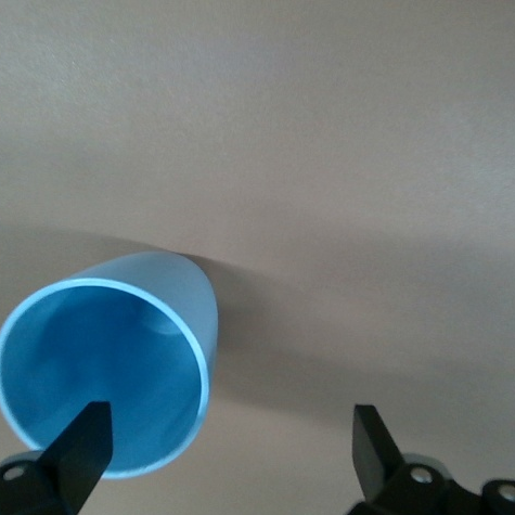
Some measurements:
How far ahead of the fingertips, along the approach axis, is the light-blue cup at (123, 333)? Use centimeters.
7.4 cm
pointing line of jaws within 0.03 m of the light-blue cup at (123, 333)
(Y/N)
N
